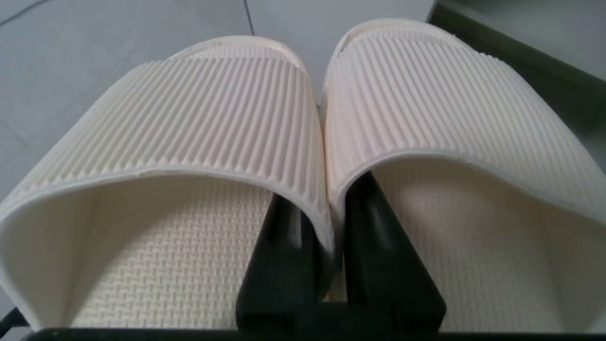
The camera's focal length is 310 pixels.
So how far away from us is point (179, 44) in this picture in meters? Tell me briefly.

The depth is 0.796 m.

